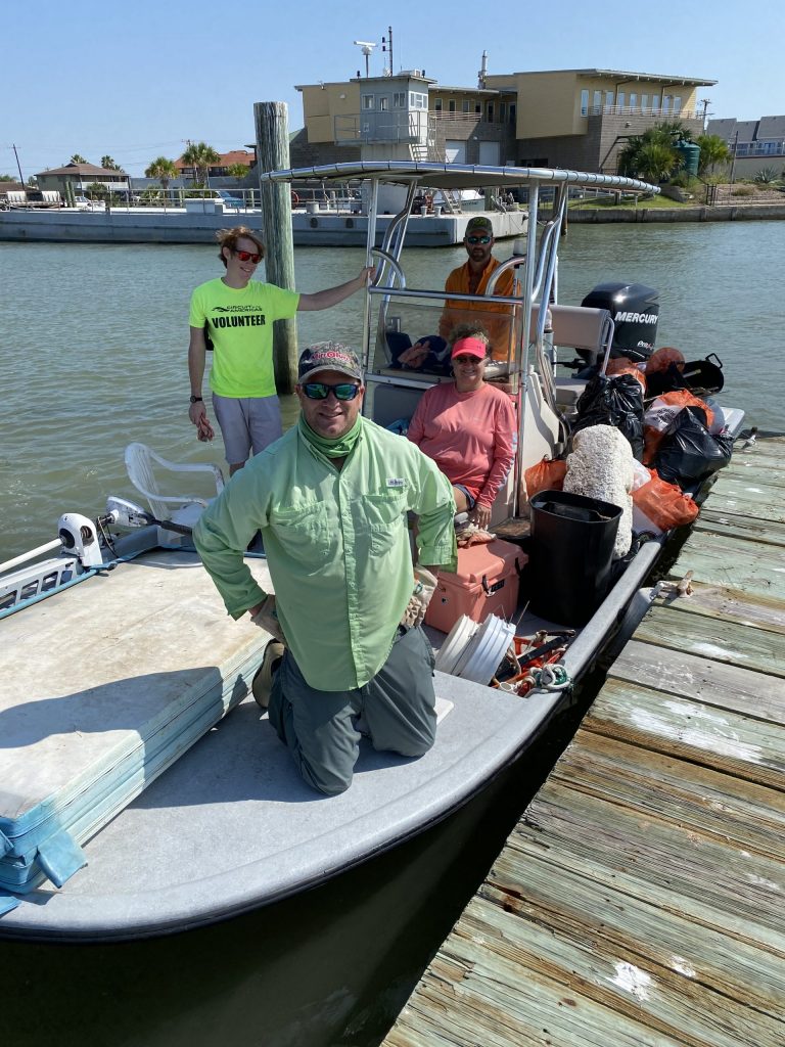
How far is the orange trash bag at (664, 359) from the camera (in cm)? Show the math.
Opposite edges: (644, 369), (685, 358)
True size ≈ 39.4 cm
Apparent size = √((685 − 644)² + (369 − 358)²) = 42 px
Focal length ≈ 780 px
Depth = focal length × true size / apparent size = 780 × 39.4 / 42 = 731.7 cm
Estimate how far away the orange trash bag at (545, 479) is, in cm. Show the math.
Opposite edges: (524, 478), (564, 478)
True size ≈ 25.9 cm
Apparent size = 564 − 524 = 40 px
Depth = focal length × true size / apparent size = 780 × 25.9 / 40 = 505.1 cm
